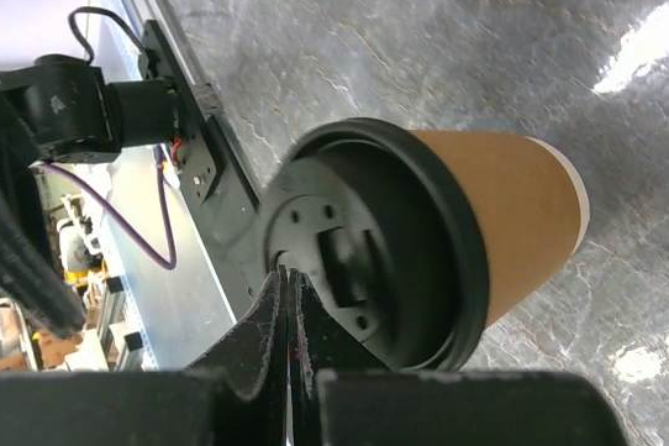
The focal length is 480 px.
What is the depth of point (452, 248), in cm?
12.6
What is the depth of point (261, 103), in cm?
36.7
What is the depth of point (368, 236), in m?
0.124
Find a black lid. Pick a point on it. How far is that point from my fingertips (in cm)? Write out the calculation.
Where the fingertips would meet: at (290, 282), depth ~ 14.9 cm
Black lid: at (365, 213), depth ~ 12.3 cm
Ahead = object depth - fingertip depth = 12.3 - 14.9 = -2.6 cm
Right of the fingertips ~ 2.0 cm
Down from the fingertips ~ -2.1 cm
Total distance = sqrt(ahead**2 + right**2 + down**2) = sqrt((-2.6)**2 + 2.0**2 + (-2.1)**2) = 3.9 cm
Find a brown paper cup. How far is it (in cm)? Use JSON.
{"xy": [525, 189], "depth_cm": 16.1}
